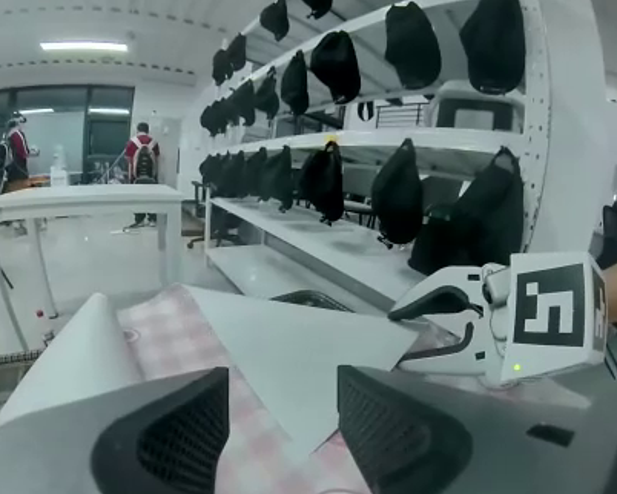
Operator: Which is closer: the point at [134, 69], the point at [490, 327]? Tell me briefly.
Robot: the point at [490, 327]
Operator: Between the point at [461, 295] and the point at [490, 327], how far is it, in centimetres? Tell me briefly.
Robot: About 4 centimetres, straight-line.
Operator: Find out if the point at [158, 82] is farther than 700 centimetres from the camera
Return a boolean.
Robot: False
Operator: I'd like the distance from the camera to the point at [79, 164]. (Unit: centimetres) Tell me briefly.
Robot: Somewhere near 287 centimetres.
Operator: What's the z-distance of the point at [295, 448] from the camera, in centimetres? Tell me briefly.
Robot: Depth: 15 centimetres.
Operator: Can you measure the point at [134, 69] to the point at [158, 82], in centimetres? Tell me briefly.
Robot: I'd say 52 centimetres.
